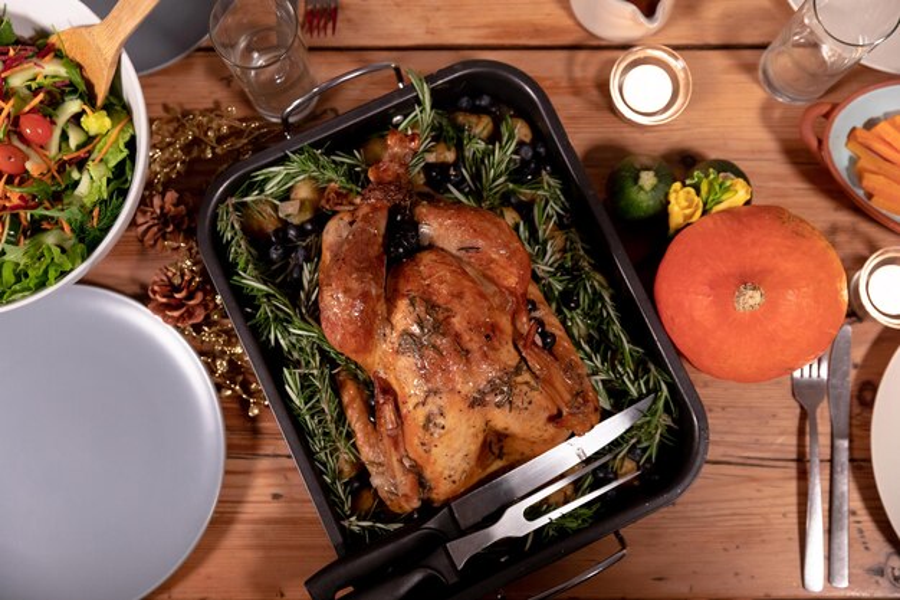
width of the orange pumpkin @ (751,292) - 6 inches.
the dinner fork @ (811,402) depth estimate - 44 inches.
line length the dinner knife @ (840,456) to the roast turkey @ (443,344) - 16 inches.
the dinner fork @ (811,402) longest visible dimension - 8 inches.
est. length of the dinner knife @ (840,456) - 9 inches.
the orange pumpkin @ (751,292)–the gold tinsel garland @ (190,179) distance - 20 inches.
